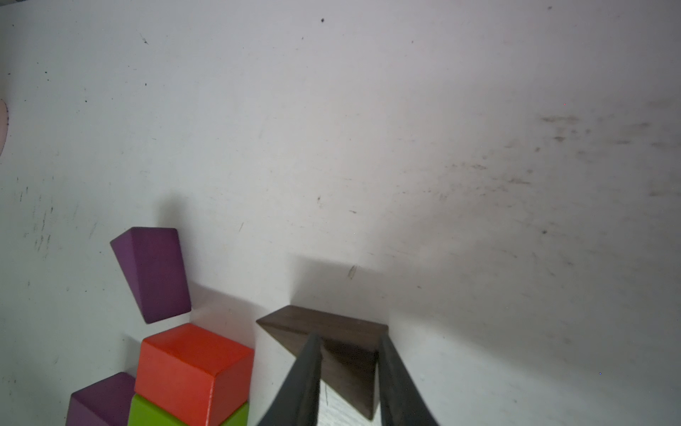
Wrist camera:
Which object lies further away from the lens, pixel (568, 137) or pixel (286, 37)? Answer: Pixel (286, 37).
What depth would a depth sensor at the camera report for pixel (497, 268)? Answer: 108mm.
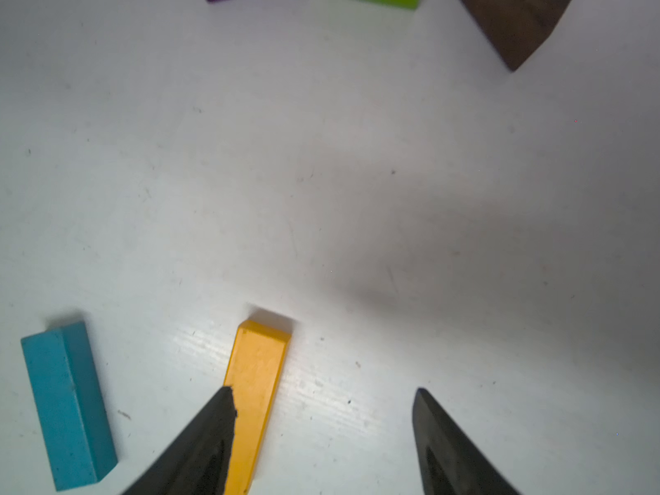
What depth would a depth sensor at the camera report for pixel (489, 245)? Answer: 161mm.
